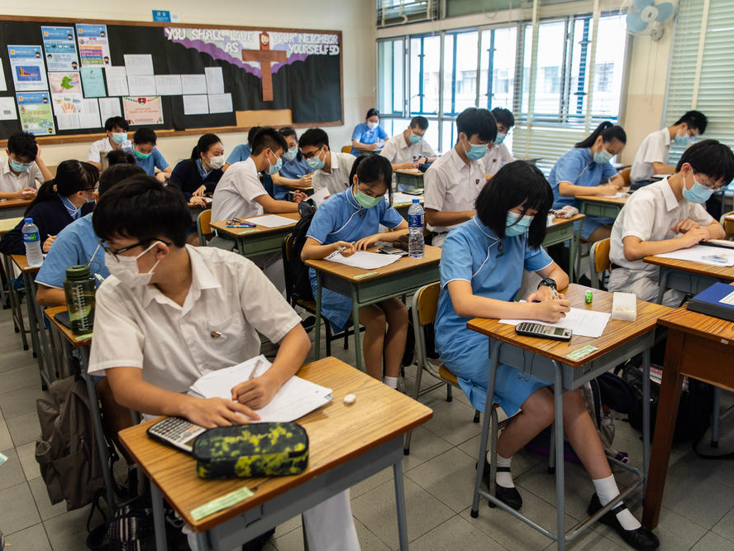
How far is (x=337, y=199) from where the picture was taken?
2.84 m

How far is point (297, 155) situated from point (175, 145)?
250 cm

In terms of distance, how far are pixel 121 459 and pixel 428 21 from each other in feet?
23.1

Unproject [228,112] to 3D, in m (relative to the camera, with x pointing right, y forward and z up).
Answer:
(-1.87, 7.31, 2.20)

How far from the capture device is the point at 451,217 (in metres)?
3.55

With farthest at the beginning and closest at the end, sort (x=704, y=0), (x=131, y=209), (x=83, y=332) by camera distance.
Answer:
(x=704, y=0), (x=83, y=332), (x=131, y=209)

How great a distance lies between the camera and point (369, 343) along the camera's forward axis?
8.83 ft

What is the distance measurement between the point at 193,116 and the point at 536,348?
6.46 metres

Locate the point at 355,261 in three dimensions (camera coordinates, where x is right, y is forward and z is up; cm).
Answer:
(-5, 263, 7)

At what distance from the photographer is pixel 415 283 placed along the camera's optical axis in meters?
2.66

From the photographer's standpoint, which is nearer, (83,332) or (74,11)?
(83,332)

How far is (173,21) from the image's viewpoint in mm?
6678

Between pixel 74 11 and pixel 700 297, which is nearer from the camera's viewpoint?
pixel 700 297

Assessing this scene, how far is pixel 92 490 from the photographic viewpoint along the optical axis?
1849mm

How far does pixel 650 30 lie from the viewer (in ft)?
17.6

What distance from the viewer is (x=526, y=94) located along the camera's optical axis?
6.63 m

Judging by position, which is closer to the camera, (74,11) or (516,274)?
(516,274)

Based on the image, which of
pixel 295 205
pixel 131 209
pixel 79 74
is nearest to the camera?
pixel 131 209

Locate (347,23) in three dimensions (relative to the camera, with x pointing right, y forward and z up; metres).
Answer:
(-0.29, 8.20, 3.79)

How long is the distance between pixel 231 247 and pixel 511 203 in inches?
74.7

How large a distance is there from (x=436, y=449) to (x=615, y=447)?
792 millimetres

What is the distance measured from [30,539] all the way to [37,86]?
553cm

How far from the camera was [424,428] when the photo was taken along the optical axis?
261cm
